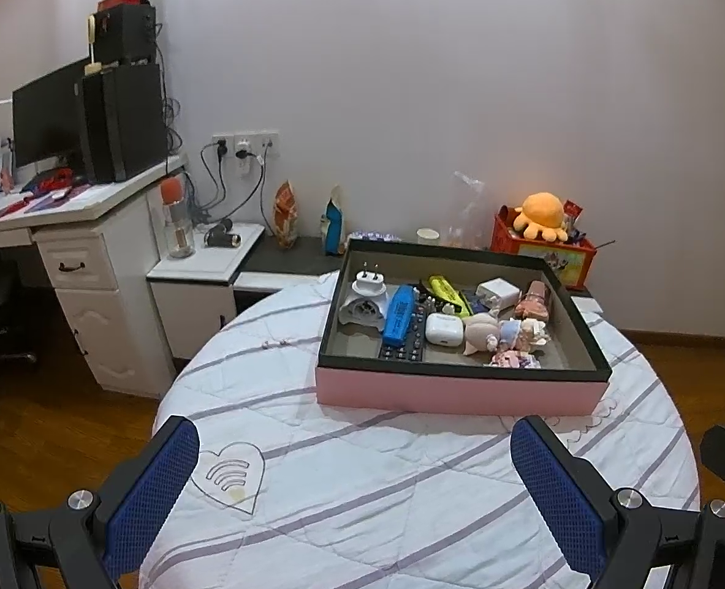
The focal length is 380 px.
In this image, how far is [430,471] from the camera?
0.280 meters

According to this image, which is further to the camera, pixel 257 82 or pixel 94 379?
pixel 94 379

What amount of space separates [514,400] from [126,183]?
1.115 m

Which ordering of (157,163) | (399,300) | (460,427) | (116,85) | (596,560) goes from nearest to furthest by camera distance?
(596,560) < (460,427) < (399,300) < (116,85) < (157,163)

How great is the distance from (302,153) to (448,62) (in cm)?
58.3

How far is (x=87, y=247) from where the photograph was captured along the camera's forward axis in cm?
82.7

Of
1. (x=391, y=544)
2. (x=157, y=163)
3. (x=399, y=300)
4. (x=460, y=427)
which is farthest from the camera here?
(x=157, y=163)

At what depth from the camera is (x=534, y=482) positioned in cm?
8.8

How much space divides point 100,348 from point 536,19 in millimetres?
1819

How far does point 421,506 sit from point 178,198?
1087 millimetres

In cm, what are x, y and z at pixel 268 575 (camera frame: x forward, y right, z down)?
(19.6, -6.2, 18.7)

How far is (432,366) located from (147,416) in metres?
1.203

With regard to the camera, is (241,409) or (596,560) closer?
(596,560)

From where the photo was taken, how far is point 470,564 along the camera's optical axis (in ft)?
0.684

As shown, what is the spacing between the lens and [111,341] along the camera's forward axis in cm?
102.2

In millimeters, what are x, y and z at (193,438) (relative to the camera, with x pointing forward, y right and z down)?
(99, -50, 43)

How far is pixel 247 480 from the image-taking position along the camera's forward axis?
10.21 inches

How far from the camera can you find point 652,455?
0.886 ft

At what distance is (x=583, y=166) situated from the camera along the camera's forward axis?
1.151m

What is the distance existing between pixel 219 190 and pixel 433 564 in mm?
1349

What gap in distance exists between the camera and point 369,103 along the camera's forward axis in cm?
111.6

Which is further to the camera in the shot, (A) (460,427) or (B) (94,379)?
(B) (94,379)

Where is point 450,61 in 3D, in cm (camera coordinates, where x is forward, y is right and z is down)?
(102.0, 28.5, -74.6)
